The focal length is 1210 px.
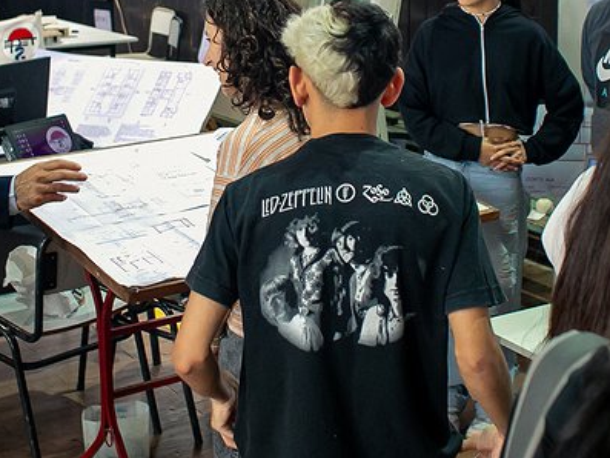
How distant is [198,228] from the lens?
3.26 metres

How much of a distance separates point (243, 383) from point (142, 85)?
3328mm

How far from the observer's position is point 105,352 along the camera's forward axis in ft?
11.1

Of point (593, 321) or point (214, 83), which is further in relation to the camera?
point (214, 83)

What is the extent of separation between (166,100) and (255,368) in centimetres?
317

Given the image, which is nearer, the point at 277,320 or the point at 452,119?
the point at 277,320

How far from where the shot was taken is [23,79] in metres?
4.32

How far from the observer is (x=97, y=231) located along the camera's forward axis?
10.6 ft

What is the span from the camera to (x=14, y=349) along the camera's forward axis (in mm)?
3604

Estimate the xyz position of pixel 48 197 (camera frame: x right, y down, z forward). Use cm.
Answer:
(-59, -7, 277)

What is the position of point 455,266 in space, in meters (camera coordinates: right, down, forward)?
(0.23, 0.06, 1.84)

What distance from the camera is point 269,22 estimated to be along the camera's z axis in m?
2.66

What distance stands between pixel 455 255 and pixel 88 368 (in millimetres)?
3024

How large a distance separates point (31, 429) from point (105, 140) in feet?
4.86

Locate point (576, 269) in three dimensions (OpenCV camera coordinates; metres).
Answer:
(0.39, 0.06, 1.76)

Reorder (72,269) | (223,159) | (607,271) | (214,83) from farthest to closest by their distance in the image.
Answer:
(214,83) → (72,269) → (223,159) → (607,271)

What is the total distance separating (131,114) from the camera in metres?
4.95

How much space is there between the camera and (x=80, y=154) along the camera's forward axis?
406 cm

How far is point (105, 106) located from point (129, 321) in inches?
57.2

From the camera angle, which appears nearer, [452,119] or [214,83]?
[452,119]

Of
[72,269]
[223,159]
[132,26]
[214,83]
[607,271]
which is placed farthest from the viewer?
[132,26]

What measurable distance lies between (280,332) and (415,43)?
7.79 feet

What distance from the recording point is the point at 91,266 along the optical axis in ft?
9.87
